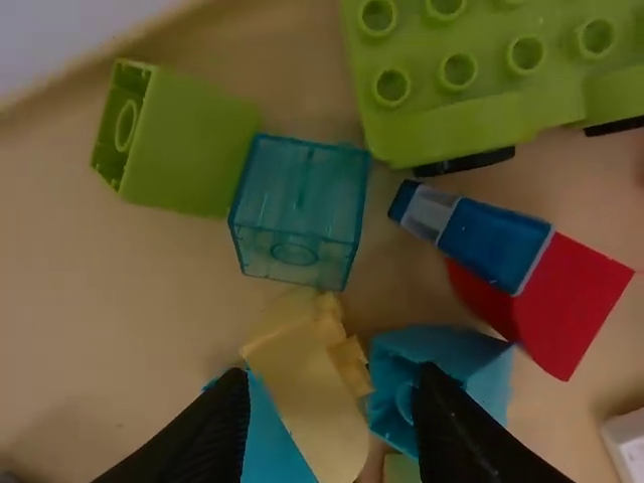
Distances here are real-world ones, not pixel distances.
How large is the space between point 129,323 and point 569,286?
0.133 m

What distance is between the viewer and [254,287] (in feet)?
0.425

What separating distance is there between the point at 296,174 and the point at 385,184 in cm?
3.1

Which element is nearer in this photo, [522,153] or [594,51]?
[594,51]

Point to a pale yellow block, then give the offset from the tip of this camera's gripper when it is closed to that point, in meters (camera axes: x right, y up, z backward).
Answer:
[311,397], offset (-0.005, -0.005, -0.007)

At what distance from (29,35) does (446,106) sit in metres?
0.124

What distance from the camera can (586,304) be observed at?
93 millimetres

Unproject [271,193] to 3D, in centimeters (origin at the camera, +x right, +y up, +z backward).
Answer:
(-1.5, 1.3, -10.2)

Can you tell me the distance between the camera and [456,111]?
0.302 ft

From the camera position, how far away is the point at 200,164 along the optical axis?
0.334 ft

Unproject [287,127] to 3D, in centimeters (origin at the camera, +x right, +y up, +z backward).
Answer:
(-1.3, 3.6, -12.0)

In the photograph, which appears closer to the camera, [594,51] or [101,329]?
[594,51]

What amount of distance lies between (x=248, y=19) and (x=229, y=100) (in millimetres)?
33

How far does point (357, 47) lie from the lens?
0.317ft

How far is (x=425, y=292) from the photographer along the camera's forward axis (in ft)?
0.419

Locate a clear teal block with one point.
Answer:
(296, 196)

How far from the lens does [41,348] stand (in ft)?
0.448

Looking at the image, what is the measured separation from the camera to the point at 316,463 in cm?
10.4
